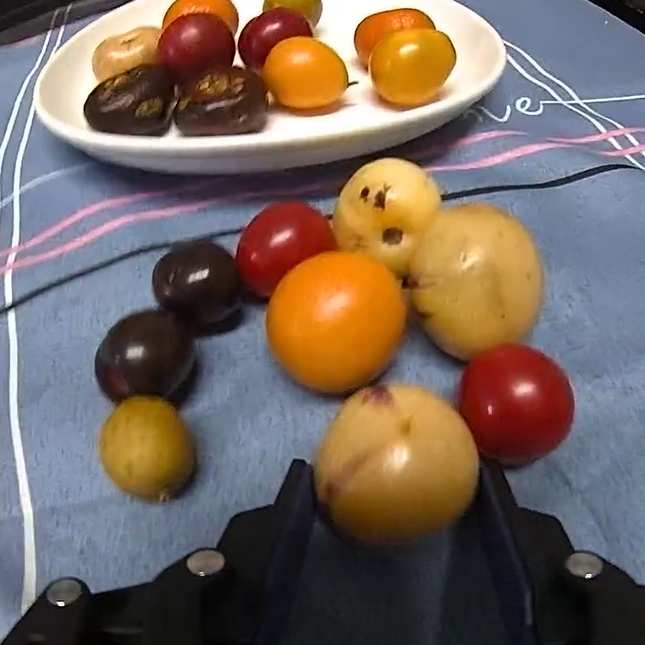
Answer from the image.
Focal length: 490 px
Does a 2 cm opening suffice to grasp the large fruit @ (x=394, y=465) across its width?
no

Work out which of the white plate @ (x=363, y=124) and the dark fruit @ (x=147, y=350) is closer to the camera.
The nearer one is the dark fruit.

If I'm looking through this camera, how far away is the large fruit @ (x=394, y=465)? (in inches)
Its depth is about 4.0 in.

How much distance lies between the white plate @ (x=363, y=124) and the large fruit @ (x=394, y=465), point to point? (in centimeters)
The distance is about 11.6 cm.

